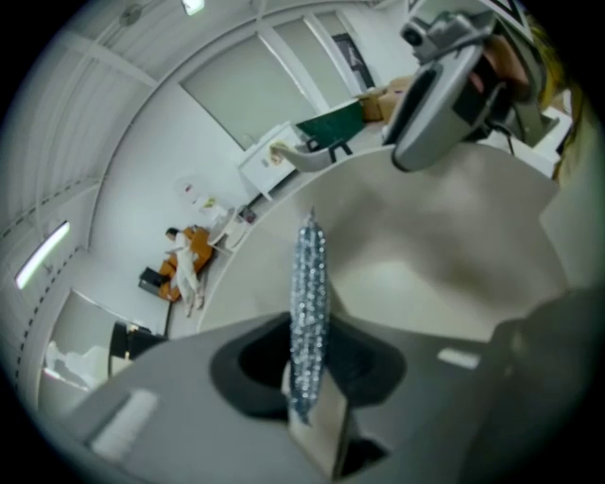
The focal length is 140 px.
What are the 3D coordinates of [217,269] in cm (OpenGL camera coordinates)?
(-139.6, -44.6, -206.9)

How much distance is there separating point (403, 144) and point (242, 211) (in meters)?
2.425

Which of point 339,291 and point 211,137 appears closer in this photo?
point 339,291

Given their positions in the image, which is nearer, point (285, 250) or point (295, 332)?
point (295, 332)

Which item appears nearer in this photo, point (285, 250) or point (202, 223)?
point (285, 250)

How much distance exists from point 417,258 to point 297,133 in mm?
2881

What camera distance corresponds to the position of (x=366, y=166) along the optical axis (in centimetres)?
11.4

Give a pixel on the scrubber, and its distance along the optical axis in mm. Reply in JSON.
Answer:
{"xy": [309, 303], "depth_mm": 81}

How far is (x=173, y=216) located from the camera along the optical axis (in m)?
2.112

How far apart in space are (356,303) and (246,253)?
133 mm

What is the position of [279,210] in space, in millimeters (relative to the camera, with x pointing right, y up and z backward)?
(-26, 33, -145)

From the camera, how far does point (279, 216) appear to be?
0.147 metres

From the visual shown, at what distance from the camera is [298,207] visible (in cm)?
14.4

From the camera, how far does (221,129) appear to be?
1779mm

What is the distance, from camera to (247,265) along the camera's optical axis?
0.144 metres

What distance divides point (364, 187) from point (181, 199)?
121.02 inches

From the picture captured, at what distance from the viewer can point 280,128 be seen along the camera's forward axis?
177.8 cm

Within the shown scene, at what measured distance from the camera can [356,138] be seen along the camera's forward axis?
2003mm
